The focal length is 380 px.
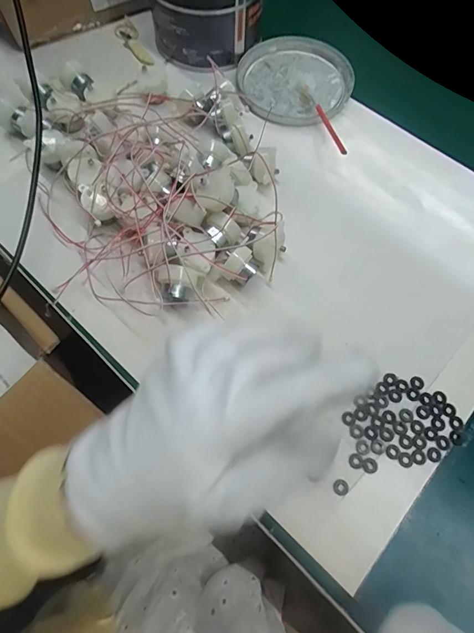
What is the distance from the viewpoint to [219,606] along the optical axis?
1.084 ft

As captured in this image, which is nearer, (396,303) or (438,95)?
(396,303)

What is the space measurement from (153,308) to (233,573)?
257 mm

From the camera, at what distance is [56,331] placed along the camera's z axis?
1.190 ft

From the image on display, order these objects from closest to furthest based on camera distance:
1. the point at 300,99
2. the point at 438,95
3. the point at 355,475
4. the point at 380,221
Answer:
the point at 355,475 < the point at 380,221 < the point at 300,99 < the point at 438,95

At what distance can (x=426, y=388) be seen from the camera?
0.299 m

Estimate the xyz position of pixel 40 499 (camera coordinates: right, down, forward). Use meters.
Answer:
(-0.111, 0.103, 0.212)

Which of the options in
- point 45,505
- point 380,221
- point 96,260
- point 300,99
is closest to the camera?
point 45,505

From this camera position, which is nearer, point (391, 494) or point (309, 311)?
point (391, 494)

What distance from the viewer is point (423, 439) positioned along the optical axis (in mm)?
283

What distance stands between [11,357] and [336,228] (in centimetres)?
40.3

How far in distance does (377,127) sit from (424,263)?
6.47 inches

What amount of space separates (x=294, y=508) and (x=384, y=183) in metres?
0.310

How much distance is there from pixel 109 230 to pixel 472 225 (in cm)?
34.3

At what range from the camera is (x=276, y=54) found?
1.482 ft

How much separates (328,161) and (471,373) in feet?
0.787

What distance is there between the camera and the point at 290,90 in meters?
0.429

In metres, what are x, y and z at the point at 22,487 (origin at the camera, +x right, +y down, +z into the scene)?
(-0.122, 0.097, 0.214)

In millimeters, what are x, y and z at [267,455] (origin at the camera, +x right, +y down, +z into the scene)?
(14, 61, 166)

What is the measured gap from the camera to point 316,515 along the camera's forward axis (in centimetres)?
26.3

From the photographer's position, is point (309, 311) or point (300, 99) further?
point (300, 99)

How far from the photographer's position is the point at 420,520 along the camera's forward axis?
263mm

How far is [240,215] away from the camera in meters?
0.330
